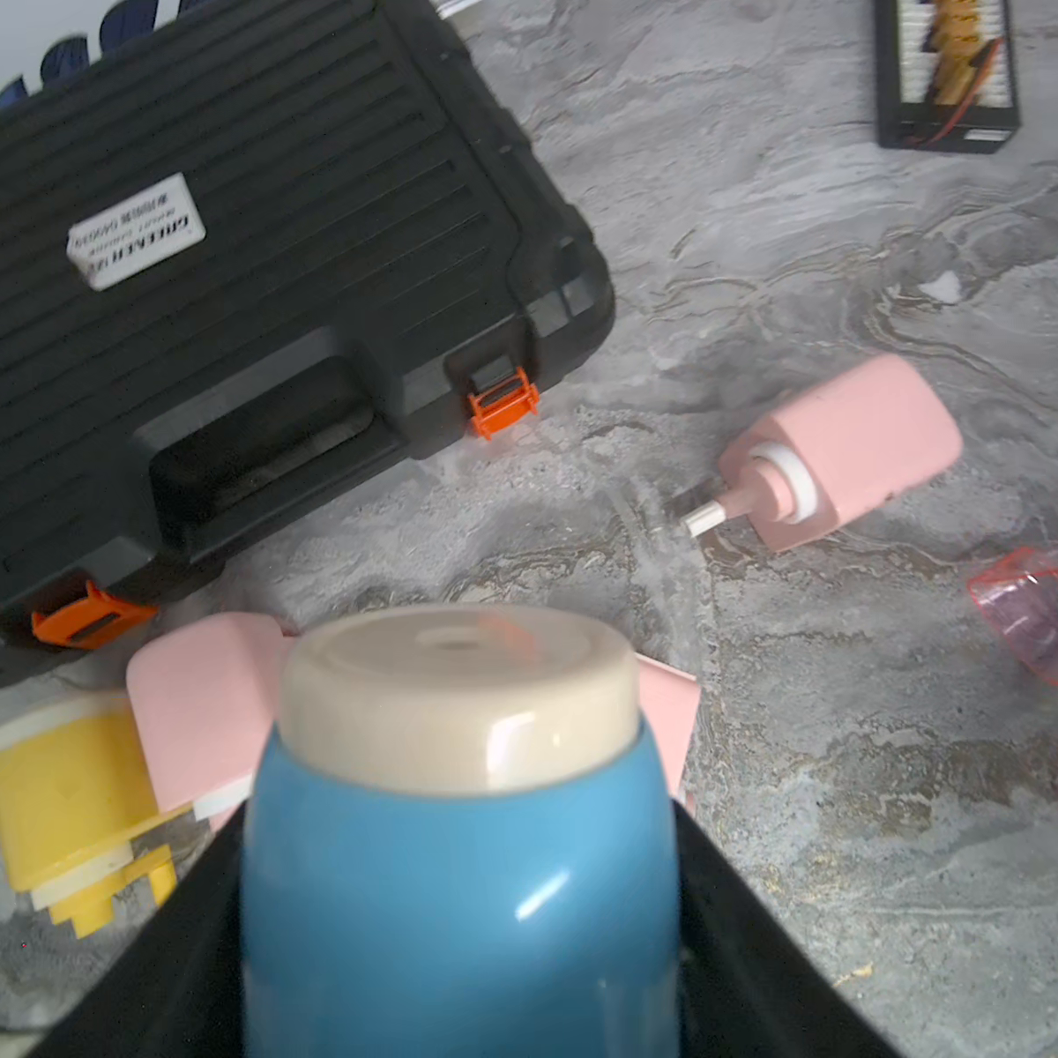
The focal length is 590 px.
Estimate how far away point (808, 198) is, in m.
0.355
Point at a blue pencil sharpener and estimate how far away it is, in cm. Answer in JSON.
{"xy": [457, 880], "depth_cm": 6.0}
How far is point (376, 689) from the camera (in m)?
0.064
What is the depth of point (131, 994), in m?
0.063
